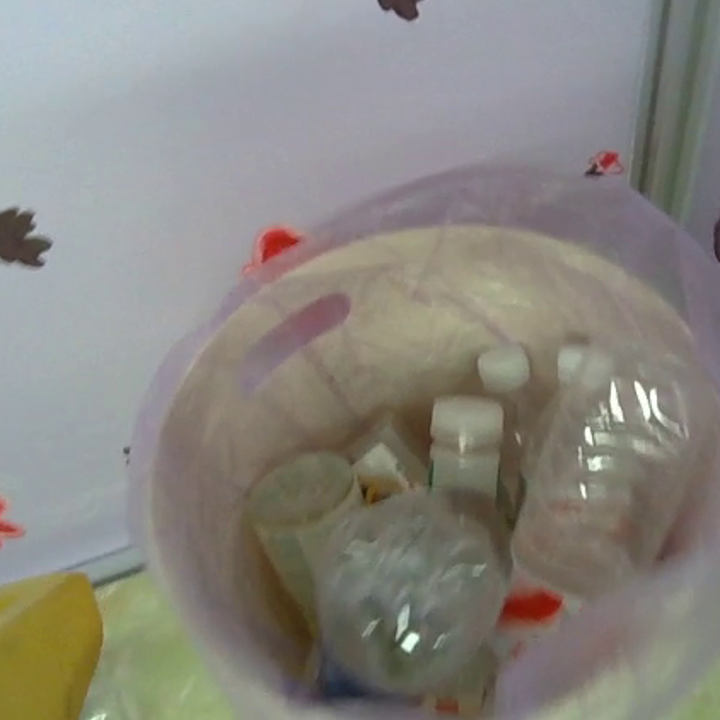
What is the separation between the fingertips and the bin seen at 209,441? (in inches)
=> about 11.1 inches
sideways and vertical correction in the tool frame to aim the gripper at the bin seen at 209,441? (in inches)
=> left: 4.3 inches, down: 4.9 inches
